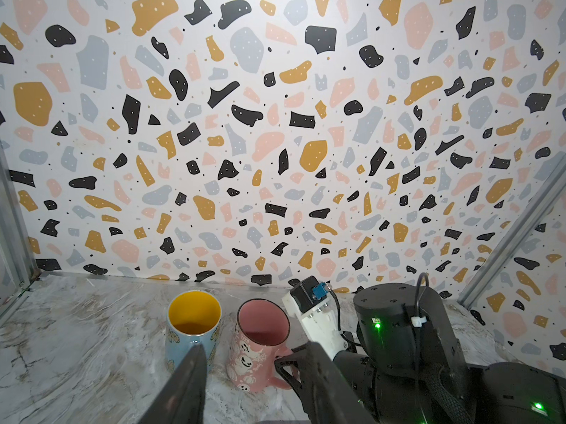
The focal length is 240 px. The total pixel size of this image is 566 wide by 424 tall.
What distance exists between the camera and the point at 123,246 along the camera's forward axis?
1.641 feet

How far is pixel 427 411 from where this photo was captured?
0.666ft

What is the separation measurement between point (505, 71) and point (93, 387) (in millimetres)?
912

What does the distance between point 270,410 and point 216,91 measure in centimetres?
51.3

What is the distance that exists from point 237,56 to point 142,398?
0.536m

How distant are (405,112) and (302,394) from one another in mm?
515

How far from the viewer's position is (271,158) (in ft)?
1.636

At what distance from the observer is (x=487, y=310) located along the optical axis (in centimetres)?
77.8

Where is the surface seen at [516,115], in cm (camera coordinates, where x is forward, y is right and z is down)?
(58.6, 49.8, -19.4)

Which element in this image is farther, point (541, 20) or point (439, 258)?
point (439, 258)

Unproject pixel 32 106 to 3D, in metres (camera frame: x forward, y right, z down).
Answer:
(0.357, -0.416, -0.164)

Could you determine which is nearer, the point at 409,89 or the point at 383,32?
the point at 383,32

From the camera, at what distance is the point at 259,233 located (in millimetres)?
569

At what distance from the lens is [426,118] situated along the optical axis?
1.781 ft

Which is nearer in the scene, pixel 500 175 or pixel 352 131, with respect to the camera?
pixel 352 131

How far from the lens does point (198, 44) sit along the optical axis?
1.268ft

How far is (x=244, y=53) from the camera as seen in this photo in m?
0.410
